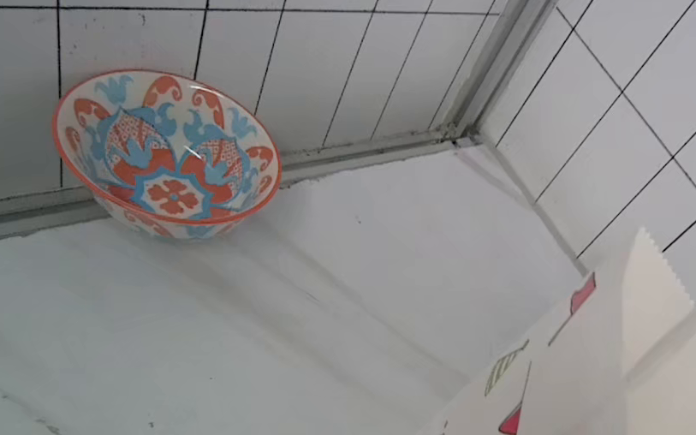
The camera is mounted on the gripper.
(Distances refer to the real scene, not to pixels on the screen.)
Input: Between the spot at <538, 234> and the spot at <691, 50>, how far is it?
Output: 20.2cm
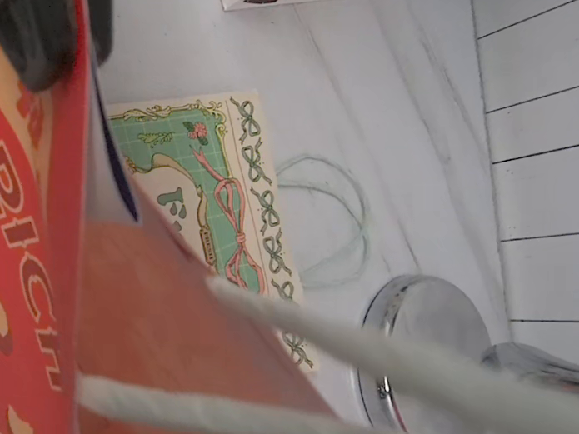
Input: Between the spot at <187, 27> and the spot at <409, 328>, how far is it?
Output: 28.9cm
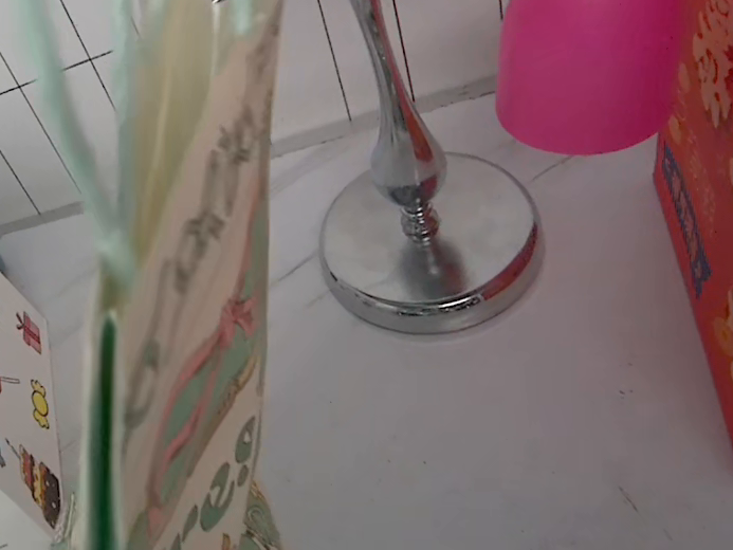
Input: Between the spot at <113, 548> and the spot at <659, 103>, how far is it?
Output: 38.8cm
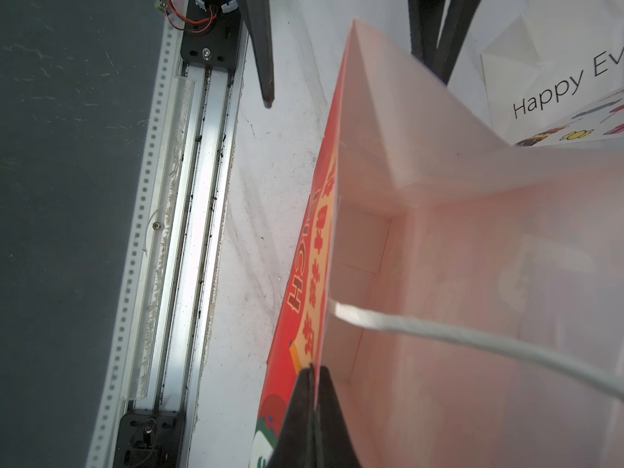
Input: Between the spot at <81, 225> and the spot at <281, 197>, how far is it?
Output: 24.2cm
